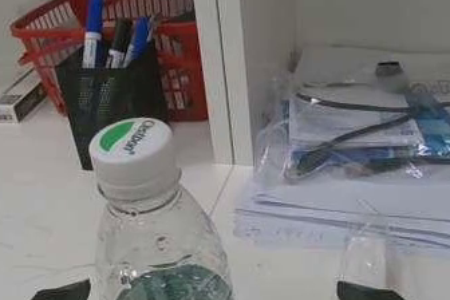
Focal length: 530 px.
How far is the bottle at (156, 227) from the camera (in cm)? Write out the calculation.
Actual size ≈ 4.8 cm
Opposite edges: (98, 230), (213, 225)
Apparent size = √((213 − 98)² + (230 − 225)²) = 115 px
Depth = focal length × actual size ÷ apparent size = 530 × 4.8 ÷ 115 = 22.1 cm
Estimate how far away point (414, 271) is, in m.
0.36
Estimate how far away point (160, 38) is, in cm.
52.0
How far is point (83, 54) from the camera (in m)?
0.51
